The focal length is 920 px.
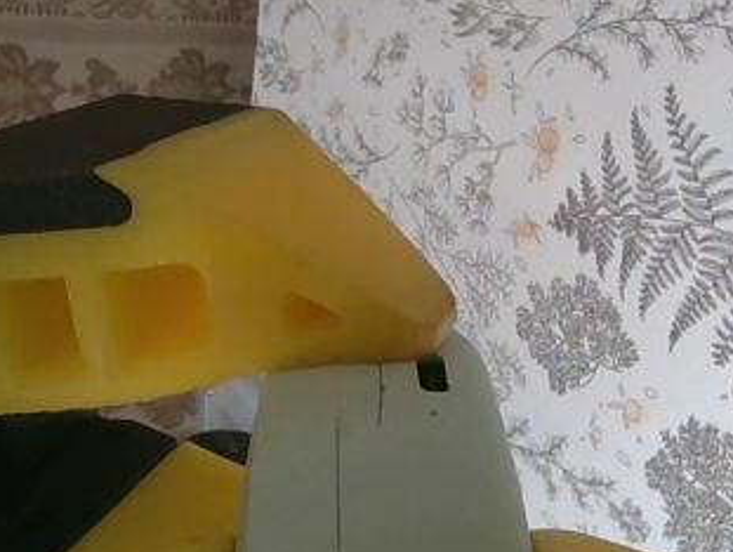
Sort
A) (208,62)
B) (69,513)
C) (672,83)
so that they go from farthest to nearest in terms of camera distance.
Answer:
1. (208,62)
2. (672,83)
3. (69,513)

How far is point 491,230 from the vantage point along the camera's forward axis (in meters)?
0.451

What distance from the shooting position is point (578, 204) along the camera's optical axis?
1.303 feet

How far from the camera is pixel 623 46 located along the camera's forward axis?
1.193 ft

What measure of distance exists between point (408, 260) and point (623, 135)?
29.0 cm

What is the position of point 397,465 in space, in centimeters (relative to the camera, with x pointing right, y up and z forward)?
(0.3, -1.7, 8.6)

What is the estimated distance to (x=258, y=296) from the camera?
0.307 ft

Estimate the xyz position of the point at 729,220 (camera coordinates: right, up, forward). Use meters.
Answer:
(0.131, 0.020, 0.330)

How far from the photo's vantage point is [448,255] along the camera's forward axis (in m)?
0.485

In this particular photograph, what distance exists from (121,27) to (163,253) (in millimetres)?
648

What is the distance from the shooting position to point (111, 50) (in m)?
0.695

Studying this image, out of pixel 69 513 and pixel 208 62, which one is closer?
pixel 69 513

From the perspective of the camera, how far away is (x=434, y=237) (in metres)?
0.495

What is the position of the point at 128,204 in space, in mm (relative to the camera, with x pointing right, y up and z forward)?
(-23, 7, 91)

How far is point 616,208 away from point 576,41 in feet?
0.241

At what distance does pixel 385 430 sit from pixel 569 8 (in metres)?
0.336

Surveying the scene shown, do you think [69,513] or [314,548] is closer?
[314,548]

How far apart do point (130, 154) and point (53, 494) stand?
7.4 cm

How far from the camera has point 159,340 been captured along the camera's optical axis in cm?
9.8

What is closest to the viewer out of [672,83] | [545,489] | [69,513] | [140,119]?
[140,119]

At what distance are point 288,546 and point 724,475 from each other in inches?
11.97

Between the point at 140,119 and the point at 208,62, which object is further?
the point at 208,62

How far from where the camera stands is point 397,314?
9.5 cm
